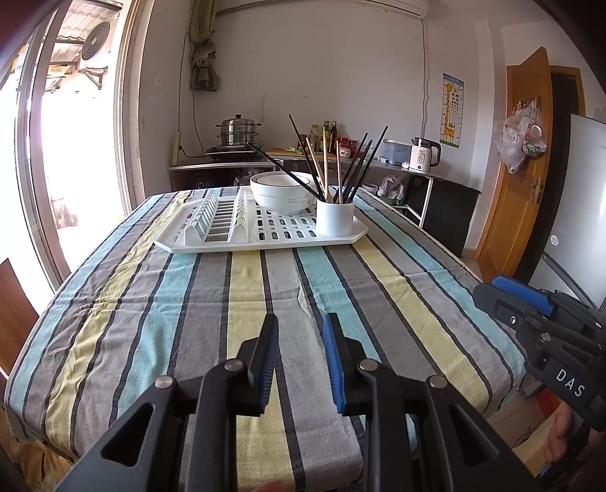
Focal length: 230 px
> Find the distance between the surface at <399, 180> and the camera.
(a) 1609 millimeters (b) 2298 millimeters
a
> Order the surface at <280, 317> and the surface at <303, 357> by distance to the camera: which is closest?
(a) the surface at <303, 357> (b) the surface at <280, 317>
a
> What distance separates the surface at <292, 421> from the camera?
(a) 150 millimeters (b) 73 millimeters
a
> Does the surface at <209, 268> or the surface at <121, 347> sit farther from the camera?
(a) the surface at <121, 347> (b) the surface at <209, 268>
b
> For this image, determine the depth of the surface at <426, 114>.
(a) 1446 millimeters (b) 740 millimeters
a
